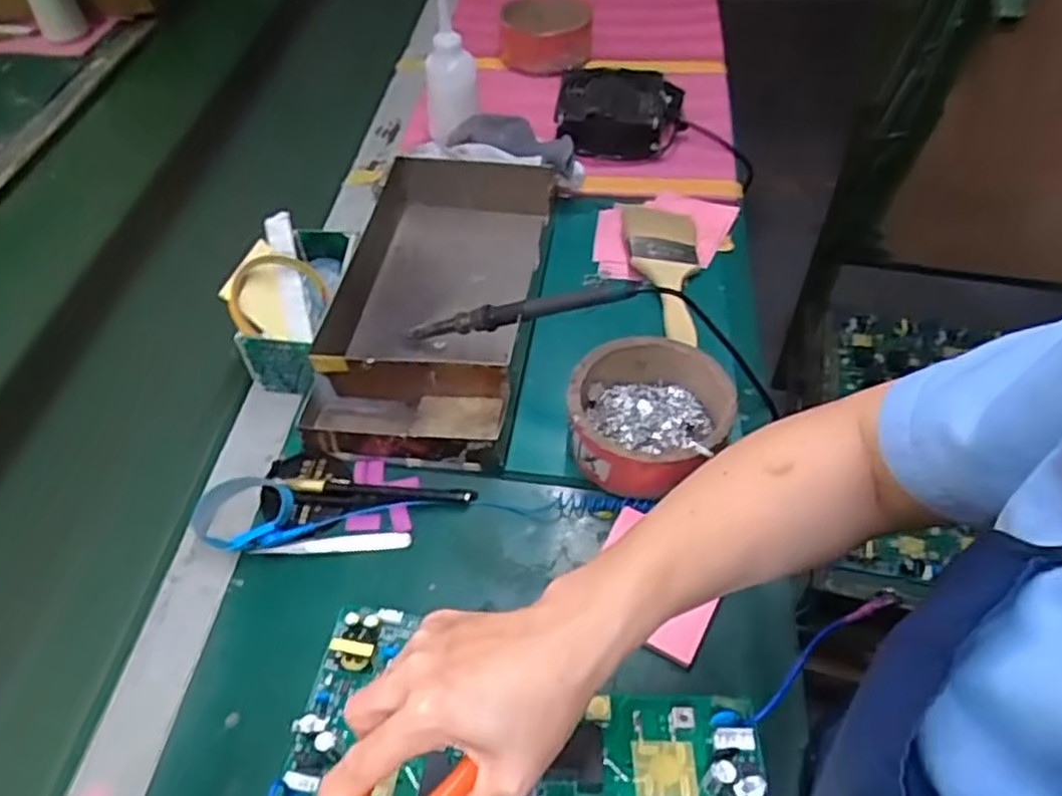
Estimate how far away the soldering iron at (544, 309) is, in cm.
61.0
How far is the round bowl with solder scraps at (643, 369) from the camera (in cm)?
58.1
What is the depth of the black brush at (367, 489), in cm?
56.6
